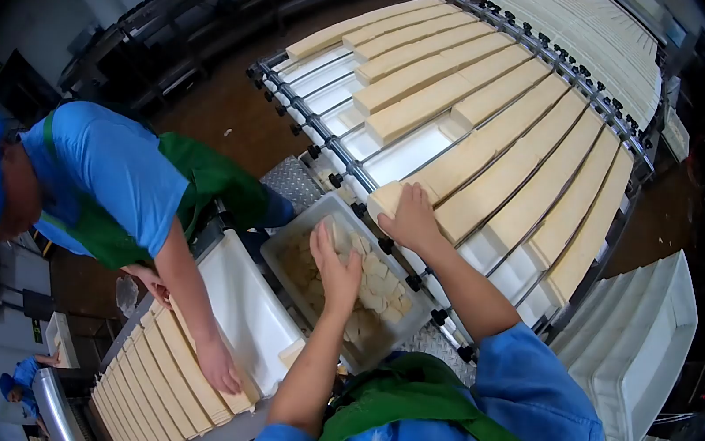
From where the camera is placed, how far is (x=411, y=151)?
2.097ft

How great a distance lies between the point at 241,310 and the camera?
60.6cm

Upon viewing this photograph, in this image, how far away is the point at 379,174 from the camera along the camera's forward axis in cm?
61.7

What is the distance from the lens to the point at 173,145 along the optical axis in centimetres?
57.3

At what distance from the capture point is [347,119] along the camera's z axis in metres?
0.692

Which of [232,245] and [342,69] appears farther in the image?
[342,69]

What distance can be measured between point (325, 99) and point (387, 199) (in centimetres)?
41.7

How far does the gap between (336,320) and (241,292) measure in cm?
33.7

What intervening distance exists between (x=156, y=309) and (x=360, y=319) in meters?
0.767

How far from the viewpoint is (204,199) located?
626mm

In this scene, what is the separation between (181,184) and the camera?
44.3 cm

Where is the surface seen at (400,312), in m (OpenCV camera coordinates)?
(0.202, 0.385, 1.077)

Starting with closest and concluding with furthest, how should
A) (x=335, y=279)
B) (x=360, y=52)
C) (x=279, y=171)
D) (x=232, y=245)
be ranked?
(x=335, y=279)
(x=232, y=245)
(x=360, y=52)
(x=279, y=171)

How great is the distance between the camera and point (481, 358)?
0.325 meters

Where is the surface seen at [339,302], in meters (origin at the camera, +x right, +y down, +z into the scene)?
(-0.021, 0.127, 0.408)

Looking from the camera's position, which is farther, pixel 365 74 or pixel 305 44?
pixel 305 44

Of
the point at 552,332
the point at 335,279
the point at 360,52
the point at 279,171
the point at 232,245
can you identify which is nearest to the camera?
the point at 335,279

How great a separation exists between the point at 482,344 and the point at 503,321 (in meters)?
0.046

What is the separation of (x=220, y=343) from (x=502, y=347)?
20.16 inches

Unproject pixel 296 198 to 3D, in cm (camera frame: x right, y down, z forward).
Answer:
(-35.1, -13.6, 168.5)

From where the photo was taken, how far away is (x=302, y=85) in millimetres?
786

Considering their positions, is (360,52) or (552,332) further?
(360,52)

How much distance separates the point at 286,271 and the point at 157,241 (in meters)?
0.829
